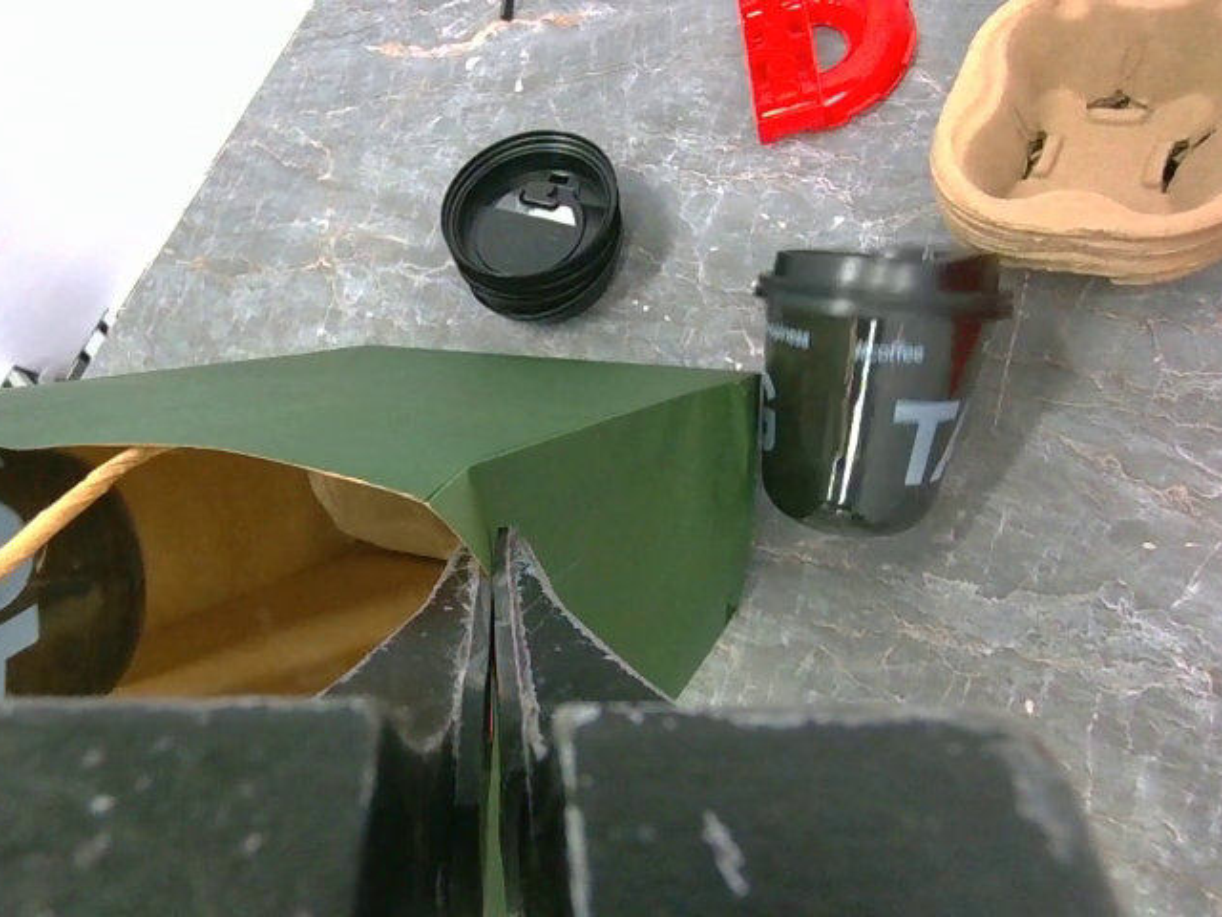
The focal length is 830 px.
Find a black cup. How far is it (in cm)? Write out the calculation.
Position in the image: (881, 319)
Edge pixels: (883, 255), (887, 534)
Size in the image = √((887 - 883)² + (534 - 255)²) = 279 px
True size ≈ 9.6 cm
Distance from the camera = focal length · true size / size in the image = 830 · 9.6 / 279 = 28.6 cm
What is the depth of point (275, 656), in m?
0.25
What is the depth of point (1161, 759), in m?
0.29
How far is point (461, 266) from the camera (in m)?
0.43
